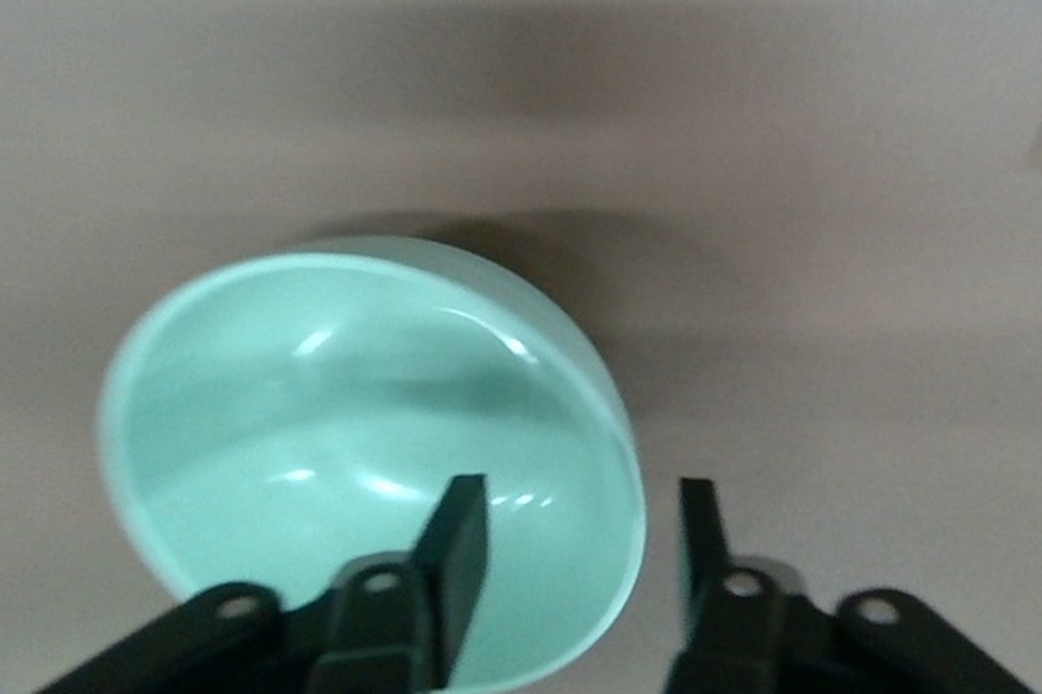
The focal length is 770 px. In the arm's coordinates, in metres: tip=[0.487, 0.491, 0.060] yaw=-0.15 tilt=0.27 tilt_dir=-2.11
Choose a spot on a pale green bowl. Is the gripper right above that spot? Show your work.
Pale green bowl: pixel (336, 435)
Spot straight below the gripper: (619, 366)
Offset right in the image ≈ -0.082 m
Offset up in the image ≈ -0.018 m
Image right, in the arm's axes = (cos(yaw), sin(yaw)) = (cos(-0.15), sin(-0.15)) = (0.989, -0.149)
Image up, in the arm's axes = (-sin(yaw), cos(yaw)) = (0.149, 0.989)
Move = offset right · image right + offset up · image up = -0.082 · (0.989, -0.149) + (-0.018) · (0.149, 0.989) = (-0.084, -0.006) m
New position = tip + move = (0.487, 0.491) + (-0.084, -0.006) = (0.403, 0.485) m
Length of the move = √((-0.084)² + (-0.006)²) = 0.084 m
Lined up (within 0.02 m)? 0.084 ≥ 0.02, so no
